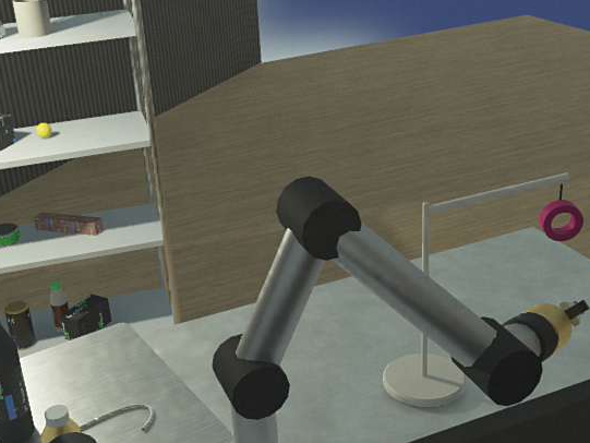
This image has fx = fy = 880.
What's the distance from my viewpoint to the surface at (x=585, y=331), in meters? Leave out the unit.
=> 1.4
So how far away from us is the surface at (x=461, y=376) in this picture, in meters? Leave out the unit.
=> 1.3
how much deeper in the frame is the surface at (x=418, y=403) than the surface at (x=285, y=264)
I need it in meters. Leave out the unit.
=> 0.3
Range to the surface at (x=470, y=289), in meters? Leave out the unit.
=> 1.5
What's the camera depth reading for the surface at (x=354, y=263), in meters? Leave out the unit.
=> 1.0
